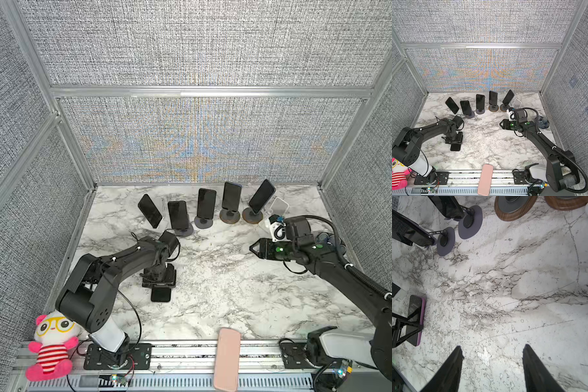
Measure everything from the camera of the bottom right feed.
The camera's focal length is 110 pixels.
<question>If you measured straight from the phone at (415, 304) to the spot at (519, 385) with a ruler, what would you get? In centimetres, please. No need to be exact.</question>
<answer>36 centimetres</answer>
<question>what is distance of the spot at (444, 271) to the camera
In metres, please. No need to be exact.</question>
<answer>0.32 metres</answer>
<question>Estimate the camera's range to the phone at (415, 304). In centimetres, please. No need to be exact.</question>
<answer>36 centimetres</answer>
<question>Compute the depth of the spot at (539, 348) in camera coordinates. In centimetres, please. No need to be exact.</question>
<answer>19 centimetres</answer>
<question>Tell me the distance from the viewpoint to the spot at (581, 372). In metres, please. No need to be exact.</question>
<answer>0.16 metres</answer>
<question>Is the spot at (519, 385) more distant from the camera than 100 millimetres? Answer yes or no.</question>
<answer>yes</answer>
